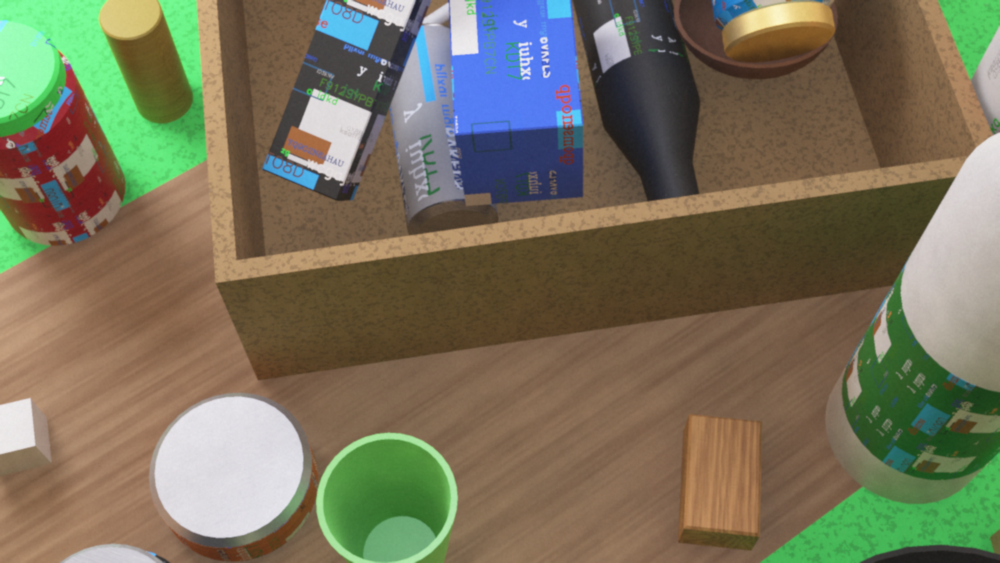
Q: From the camera, how far is the surface at column 262, row 302? Report lengths in cm.
A: around 64.6 cm
Q: Report the depth value at the jar at pixel column 773, row 27. Report lengths in cm.
A: around 70.5 cm
Q: distance from the surface at column 215, row 518 to the jar at pixel column 773, row 27? Report lengths in cm.
A: around 39.7 cm
Q: So is the cylinder at pixel column 147, row 58 further from the camera than 30 cm, would you say? (yes/no)
A: yes
